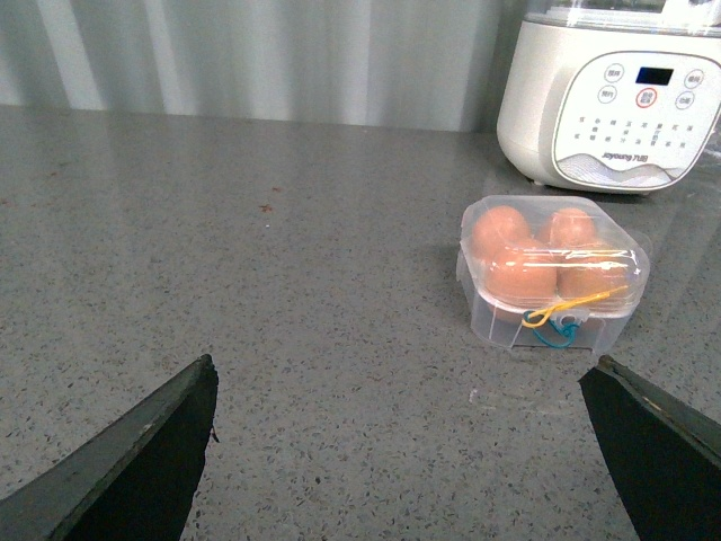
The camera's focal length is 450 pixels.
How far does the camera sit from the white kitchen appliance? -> 42.6 cm.
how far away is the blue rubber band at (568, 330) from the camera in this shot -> 25.5 cm.
